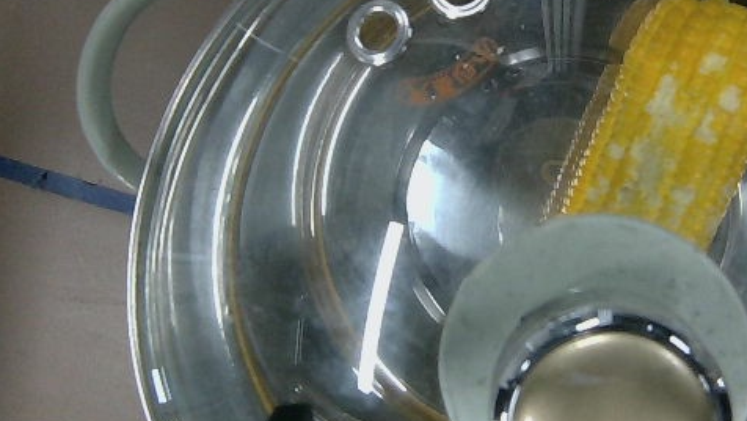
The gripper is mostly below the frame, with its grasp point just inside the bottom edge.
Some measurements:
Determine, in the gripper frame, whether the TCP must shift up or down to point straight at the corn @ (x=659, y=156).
For pointing at the corn @ (x=659, y=156), the required vertical shift in the gripper's frame is up.

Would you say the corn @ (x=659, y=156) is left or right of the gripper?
Horizontally, the corn @ (x=659, y=156) is offset from the gripper to the right.

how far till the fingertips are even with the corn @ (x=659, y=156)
Ignoring sideways offset, the corn @ (x=659, y=156) is ahead of the fingertips along the tool axis by 72 mm.

